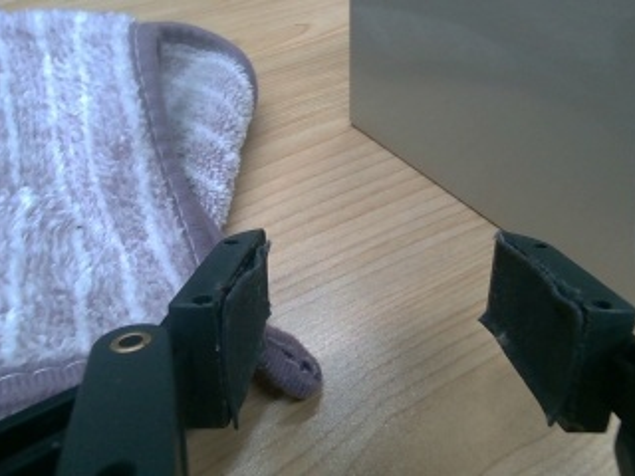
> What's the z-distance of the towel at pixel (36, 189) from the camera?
That's 0.122 meters.
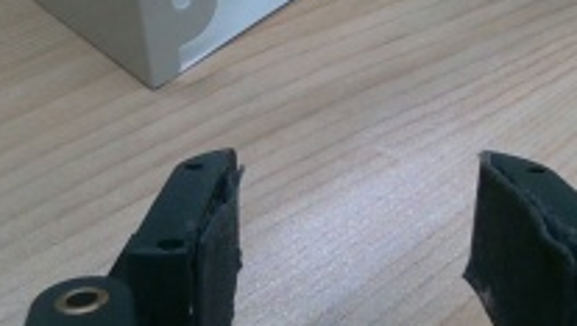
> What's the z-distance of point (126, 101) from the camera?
That's 0.166 meters.
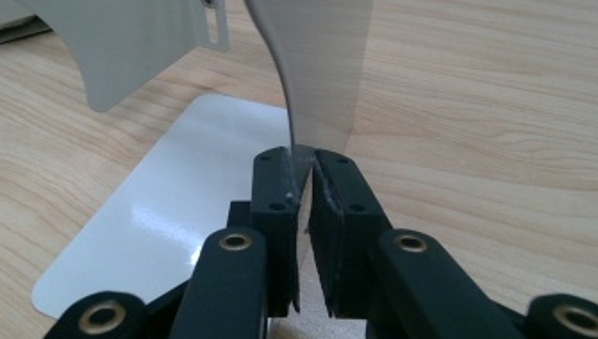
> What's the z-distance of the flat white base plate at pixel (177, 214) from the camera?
That's 0.156 meters.
